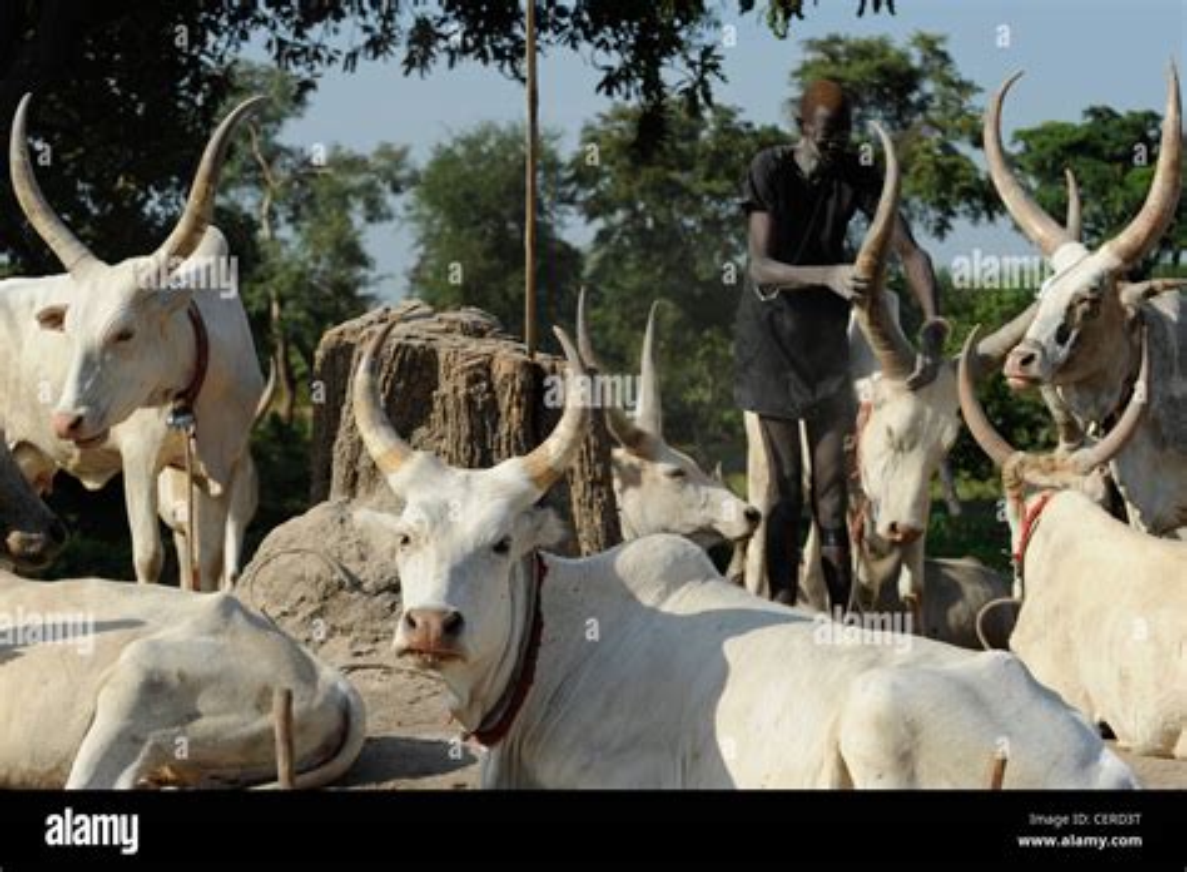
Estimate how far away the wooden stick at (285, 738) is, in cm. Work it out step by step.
Edges: (282, 687), (285, 789)
Real span ~ 25.1 cm
Span in pixels = sqrt((285 - 282)**2 + (789 - 687)**2) = 102 px
Focal length ~ 2630 px
Depth = focal length * real span / span in pixels = 2630 * 25.1 / 102 = 647.2 cm
